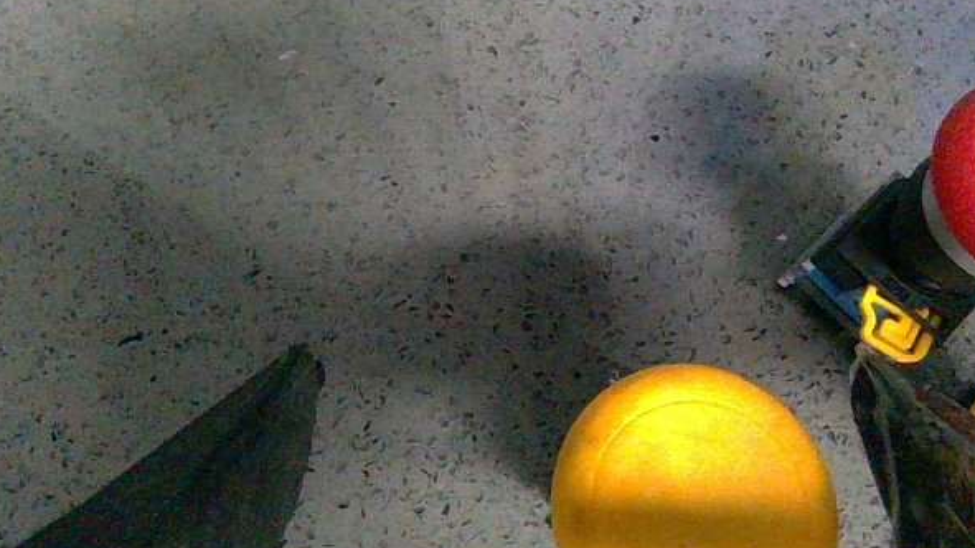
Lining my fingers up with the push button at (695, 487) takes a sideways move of 1.4 centimeters to the right.
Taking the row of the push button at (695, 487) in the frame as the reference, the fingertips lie above it.
